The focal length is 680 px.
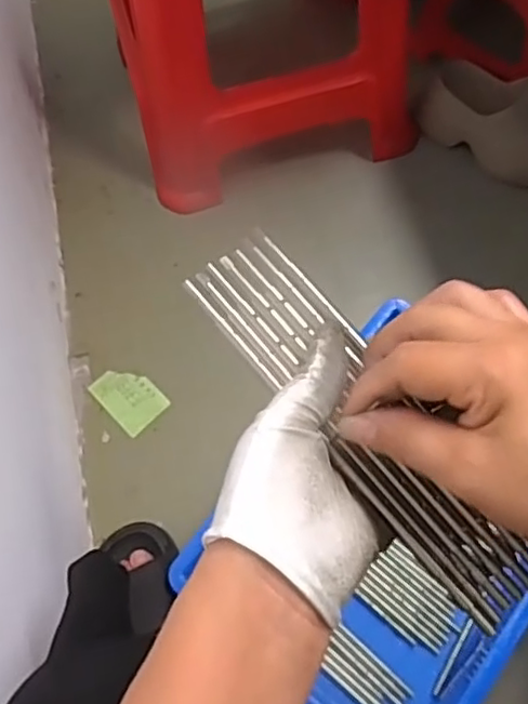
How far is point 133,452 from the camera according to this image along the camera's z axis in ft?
2.766

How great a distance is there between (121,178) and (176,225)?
0.389ft

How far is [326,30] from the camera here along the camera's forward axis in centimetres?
98.1

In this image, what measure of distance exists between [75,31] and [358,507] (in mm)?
1101

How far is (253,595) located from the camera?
0.914 feet

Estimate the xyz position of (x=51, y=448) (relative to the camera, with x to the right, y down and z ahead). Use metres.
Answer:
(-0.229, 0.103, 0.745)

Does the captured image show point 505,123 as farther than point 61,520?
Yes

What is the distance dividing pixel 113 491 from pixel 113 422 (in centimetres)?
8.4

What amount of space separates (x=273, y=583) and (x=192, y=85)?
638mm

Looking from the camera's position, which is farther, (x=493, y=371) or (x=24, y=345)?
(x=24, y=345)

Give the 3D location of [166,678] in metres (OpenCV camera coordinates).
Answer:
(-0.038, 0.126, 0.274)

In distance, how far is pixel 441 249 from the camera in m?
0.931

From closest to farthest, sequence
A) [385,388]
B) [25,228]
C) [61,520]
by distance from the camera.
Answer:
[385,388]
[61,520]
[25,228]

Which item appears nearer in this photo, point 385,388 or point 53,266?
point 385,388

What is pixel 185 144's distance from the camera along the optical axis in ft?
2.701

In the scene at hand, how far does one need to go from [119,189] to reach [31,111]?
17.6 centimetres

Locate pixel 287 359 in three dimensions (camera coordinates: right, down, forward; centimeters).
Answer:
(1.2, 0.4, 34.3)

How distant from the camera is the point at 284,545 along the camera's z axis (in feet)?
0.924

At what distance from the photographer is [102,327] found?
0.911 m

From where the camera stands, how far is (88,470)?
2.757 feet

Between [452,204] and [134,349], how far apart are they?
1.612 feet

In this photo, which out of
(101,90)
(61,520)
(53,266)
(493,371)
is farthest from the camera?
(101,90)

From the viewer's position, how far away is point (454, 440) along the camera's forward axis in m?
0.272
